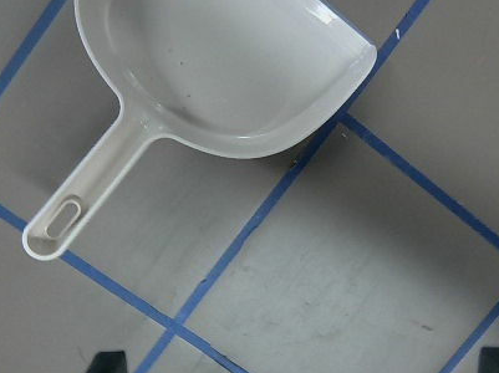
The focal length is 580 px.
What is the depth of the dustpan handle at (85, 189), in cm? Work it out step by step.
Real size ≈ 12.2 cm
Edge pixels: (31, 254), (141, 123)
Size in pixels = √((141 - 31)² + (254 - 123)²) = 171 px
Distance from the camera = focal length · real size / size in pixels = 580 · 12.2 / 171 = 41.4 cm
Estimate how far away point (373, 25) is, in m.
0.49
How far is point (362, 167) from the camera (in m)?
0.51
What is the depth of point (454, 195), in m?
0.53
